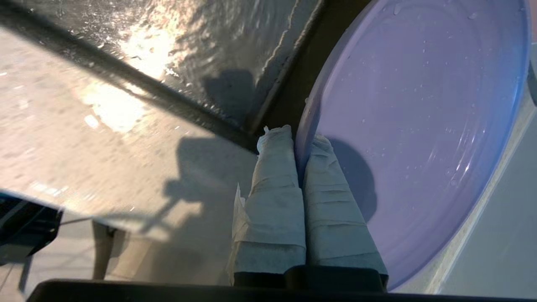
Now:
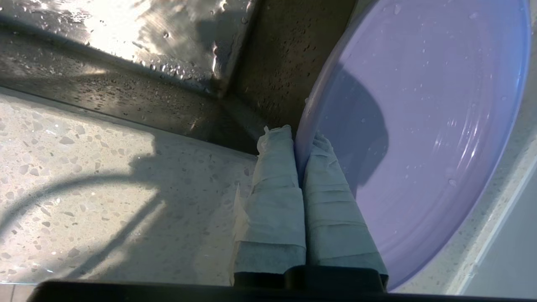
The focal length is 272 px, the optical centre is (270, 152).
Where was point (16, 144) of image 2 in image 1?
[159, 137]
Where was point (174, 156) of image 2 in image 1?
[243, 161]
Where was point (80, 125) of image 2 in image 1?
[195, 131]
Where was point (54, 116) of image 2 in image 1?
[182, 123]
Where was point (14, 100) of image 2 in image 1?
[166, 111]
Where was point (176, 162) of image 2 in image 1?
[243, 165]
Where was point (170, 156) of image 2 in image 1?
[241, 161]
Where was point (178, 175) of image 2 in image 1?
[243, 174]
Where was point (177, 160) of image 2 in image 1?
[244, 164]
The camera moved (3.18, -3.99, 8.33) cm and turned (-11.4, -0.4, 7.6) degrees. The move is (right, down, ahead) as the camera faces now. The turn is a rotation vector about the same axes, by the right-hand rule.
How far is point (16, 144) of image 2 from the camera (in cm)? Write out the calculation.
Same point in image 1: (159, 137)
Lens distortion: small
Without the rotation = (159, 137) rotated by (11.4, 0.4, -7.6) degrees = (154, 97)
Parallax in x = 154 - 16 = 138 px
Pixels from centre = 154 - 270 = -116 px
Depth = (focal length · move right - pixels from centre · move ahead) / parallax = (272 · 3.18 - (-116) · 8.33) / 138 = (864.96 - (-966.28)) / 138 = 1831.24 / 138 = 13.3 cm
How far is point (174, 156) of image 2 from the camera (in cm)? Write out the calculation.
Same point in image 1: (243, 161)
Lens distortion: small
Without the rotation = (243, 161) rotated by (11.4, 0.4, -7.6) degrees = (242, 110)
Parallax in x = 242 - 174 = 68 px
Pixels from centre = 242 - 270 = -28 px
Depth = (focal length · move right - pixels from centre · move ahead) / parallax = (272 · 3.18 - (-28) · 8.33) / 68 = (864.96 - (-233.24)) / 68 = 1098.2 / 68 = 16.2 cm
